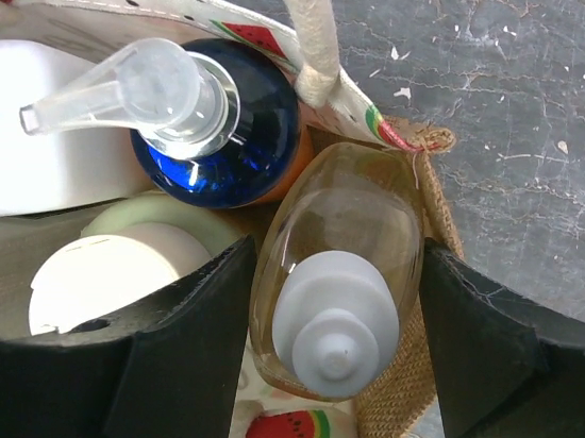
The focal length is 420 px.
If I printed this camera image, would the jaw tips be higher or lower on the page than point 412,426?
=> Higher.
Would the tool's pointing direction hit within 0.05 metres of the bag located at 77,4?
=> No.
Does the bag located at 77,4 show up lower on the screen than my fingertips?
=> No.
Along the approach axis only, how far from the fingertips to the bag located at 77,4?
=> 5.5 centimetres.
